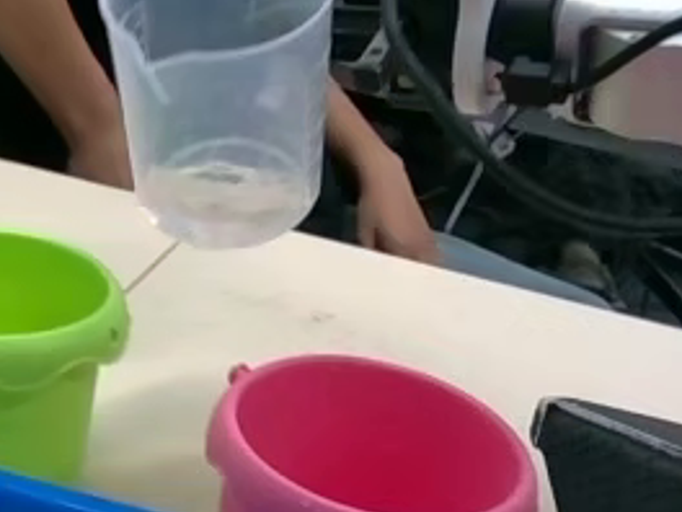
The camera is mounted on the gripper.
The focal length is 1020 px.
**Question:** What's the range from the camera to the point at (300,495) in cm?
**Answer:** Estimated at 30 cm.

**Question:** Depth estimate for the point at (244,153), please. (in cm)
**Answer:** Roughly 41 cm.

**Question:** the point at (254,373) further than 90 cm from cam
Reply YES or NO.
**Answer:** NO

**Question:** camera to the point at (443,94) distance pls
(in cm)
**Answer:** 43 cm, roughly.

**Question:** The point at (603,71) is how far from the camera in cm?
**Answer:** Roughly 39 cm from the viewpoint.

